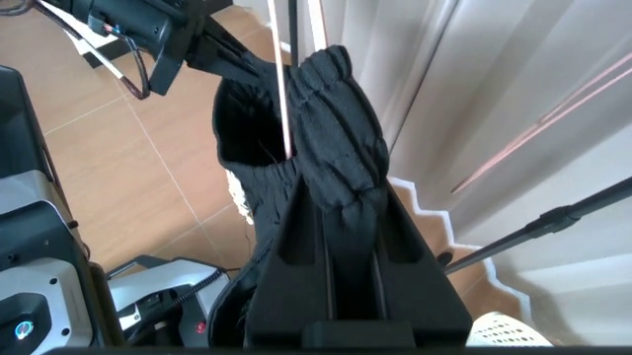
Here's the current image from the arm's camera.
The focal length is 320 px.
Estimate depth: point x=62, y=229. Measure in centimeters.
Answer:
Around 40.9 cm.
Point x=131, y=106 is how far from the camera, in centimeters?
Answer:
Looks like 154.1 cm.
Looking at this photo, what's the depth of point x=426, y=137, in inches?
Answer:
Roughly 43.6 in.
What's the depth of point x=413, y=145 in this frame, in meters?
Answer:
About 1.169 m from the camera.
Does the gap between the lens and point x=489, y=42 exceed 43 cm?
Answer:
yes
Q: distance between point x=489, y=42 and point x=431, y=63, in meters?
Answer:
I'd say 0.154 m.
